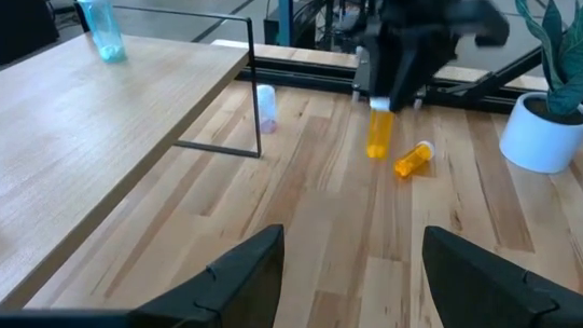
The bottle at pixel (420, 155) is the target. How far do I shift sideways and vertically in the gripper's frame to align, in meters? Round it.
It's 0.11 meters to the right and 0.07 meters down in the gripper's frame.
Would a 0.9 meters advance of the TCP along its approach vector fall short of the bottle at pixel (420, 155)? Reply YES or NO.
NO
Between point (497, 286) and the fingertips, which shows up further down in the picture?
In the picture, point (497, 286) appears further down.
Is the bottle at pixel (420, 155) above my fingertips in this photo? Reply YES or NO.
YES.
